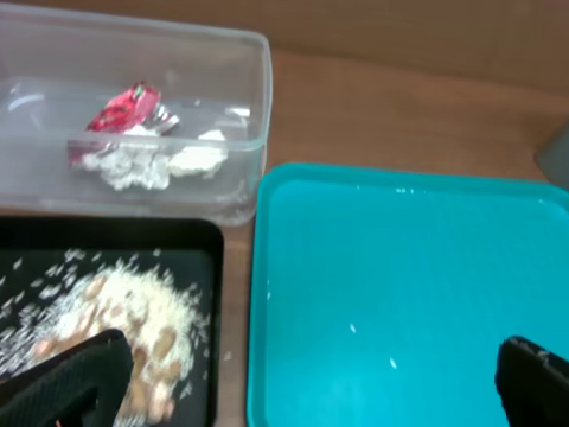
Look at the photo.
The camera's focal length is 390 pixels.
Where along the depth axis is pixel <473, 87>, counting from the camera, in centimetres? Pixel <473, 87> sits about 62.9 centimetres away.
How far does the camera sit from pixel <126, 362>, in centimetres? It's roughly 9.8 centimetres from the lens.
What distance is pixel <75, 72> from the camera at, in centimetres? Somewhere near 47.9 centimetres.
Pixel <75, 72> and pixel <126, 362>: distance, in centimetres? Around 48.0 centimetres, point to point.
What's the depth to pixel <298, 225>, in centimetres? Roughly 41.0 centimetres.
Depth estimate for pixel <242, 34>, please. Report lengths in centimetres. That's 42.9 centimetres.
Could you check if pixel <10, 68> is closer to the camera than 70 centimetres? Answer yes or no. Yes.
